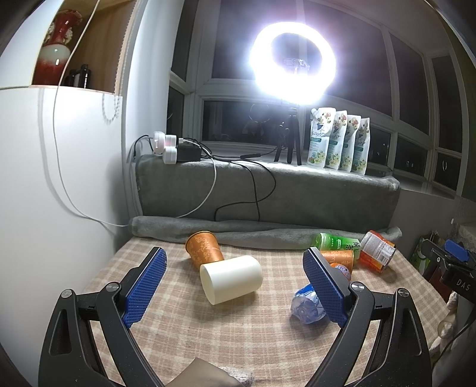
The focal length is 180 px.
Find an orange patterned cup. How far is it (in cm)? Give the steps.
Position in the image: (204, 247)
Edges: (189, 254), (218, 242)
Size in pixels = √((218 − 189)² + (254 − 242)²) = 31 px
Actual size ≈ 6.5 cm
Distance from the camera = focal length × actual size ÷ size in pixels = 180 × 6.5 ÷ 31 = 37.7 cm
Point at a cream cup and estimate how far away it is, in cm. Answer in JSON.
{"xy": [231, 279], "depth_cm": 27.1}
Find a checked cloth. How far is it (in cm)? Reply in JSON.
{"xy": [238, 336], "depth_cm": 22.1}
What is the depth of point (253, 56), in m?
0.409
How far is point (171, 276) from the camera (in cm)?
33.5
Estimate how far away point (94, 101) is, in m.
0.290
